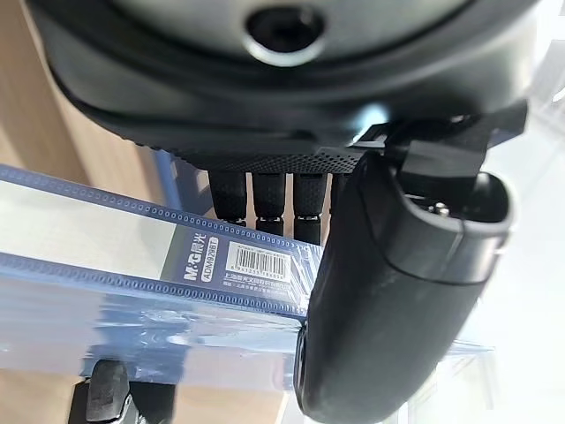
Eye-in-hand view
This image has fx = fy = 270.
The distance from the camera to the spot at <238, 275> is 9.9 cm.
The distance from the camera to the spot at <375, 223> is 6.1 cm.
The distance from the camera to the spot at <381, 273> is 6.2 cm.
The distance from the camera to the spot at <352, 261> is 6.8 cm.
